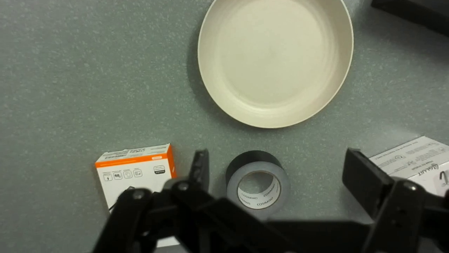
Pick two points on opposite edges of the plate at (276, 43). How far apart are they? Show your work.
Physical span ≈ 25.1 cm
Edges: (199, 64), (350, 64)
Span in pixels = 350 - 199 = 151 px
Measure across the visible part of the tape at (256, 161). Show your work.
Physical span ≈ 12.5 cm
Edges: (231, 161), (284, 202)
Span in pixels = √((284 - 231)² + (202 - 161)²) = 67 px
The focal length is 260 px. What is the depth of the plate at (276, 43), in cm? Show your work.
Depth = focal length · physical span / span in pixels = 260 · 25.1 / 151 = 43.2 cm
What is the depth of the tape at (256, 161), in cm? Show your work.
Depth = focal length · physical span / span in pixels = 260 · 12.5 / 67 = 48.5 cm
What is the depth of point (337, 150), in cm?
50.5
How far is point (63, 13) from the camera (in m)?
0.420
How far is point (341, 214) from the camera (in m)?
0.553
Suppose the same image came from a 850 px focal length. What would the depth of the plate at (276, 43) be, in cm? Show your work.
Depth = focal length · physical span / span in pixels = 850 · 25.1 / 151 = 141.3 cm
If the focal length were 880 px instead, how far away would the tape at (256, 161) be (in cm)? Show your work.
Depth = focal length · physical span / span in pixels = 880 · 12.5 / 67 = 164.2 cm
